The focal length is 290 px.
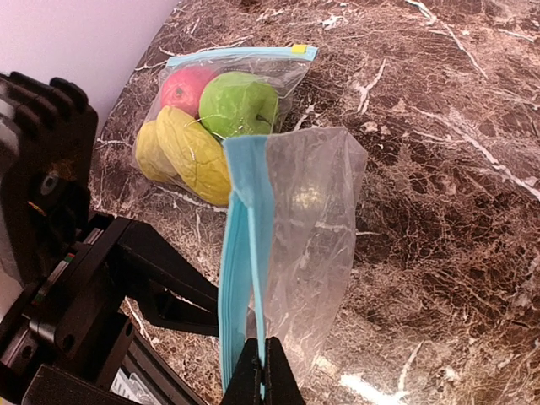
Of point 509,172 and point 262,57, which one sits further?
point 262,57

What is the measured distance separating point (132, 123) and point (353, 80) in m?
0.362

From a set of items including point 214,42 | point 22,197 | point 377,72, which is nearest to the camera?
point 22,197

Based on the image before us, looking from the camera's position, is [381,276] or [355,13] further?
[355,13]

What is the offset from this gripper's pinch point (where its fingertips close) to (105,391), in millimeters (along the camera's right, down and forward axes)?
(-52, 9, -23)

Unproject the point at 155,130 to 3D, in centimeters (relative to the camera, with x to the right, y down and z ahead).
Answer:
(-11.1, -7.6, 28.2)

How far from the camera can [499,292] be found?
16.3 centimetres

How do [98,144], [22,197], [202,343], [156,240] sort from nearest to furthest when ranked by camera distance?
[22,197] → [156,240] → [202,343] → [98,144]

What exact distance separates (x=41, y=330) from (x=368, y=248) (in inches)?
8.83

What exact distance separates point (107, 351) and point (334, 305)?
0.576 ft

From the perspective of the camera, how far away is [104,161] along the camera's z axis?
469 mm

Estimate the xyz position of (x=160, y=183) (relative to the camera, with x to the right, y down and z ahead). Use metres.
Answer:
(-0.135, -0.026, 0.370)

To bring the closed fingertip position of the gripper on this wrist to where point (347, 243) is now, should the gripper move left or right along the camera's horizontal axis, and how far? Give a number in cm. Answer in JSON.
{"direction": "right", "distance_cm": 7.1}

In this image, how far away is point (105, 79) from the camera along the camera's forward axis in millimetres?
495

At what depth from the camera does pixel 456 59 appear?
0.707 ft

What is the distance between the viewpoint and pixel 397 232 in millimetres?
216

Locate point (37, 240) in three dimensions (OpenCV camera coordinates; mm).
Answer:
(-67, 11, 68)

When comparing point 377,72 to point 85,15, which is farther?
point 85,15

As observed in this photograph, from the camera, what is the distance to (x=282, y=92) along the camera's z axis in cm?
25.4

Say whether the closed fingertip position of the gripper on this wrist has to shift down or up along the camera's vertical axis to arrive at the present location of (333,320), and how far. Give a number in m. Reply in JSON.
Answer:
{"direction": "down", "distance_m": 0.046}

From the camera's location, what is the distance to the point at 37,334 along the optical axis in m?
0.077

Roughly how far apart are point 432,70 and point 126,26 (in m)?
0.571

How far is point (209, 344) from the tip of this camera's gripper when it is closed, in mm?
214

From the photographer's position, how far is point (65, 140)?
0.206 feet

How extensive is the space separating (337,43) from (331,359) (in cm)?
32.2

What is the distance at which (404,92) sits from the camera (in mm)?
237

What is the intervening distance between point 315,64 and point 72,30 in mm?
483
